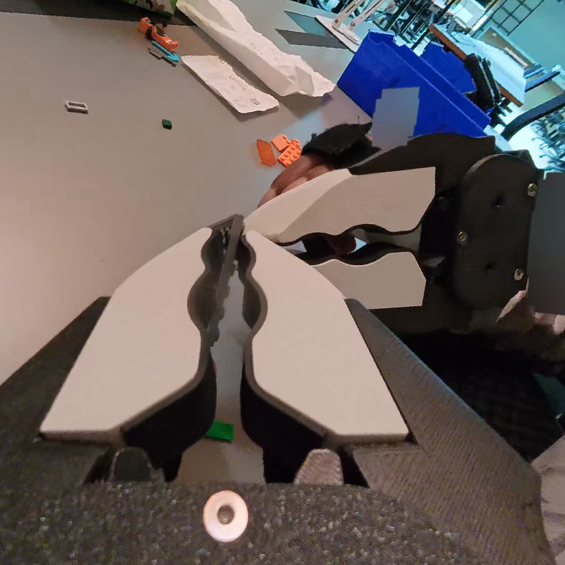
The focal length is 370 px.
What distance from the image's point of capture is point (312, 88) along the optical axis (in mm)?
480

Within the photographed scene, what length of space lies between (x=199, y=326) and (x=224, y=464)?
0.386ft

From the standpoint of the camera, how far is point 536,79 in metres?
3.917

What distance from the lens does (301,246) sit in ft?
1.064

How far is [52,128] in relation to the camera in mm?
233

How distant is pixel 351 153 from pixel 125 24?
1.183 ft

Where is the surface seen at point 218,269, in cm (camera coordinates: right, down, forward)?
(-2.3, -0.5, 12.6)

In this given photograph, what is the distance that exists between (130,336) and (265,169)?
0.316m

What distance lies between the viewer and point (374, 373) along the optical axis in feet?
0.259

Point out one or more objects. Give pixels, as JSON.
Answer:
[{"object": "green brick", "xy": [219, 431]}, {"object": "thin dark plate", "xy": [223, 279]}]

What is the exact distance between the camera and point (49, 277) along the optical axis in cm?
18.1

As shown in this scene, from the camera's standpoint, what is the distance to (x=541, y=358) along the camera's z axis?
371 mm

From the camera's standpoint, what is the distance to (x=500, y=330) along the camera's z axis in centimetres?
35.0

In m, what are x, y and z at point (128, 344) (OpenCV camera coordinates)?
(-0.034, 0.013, 0.077)
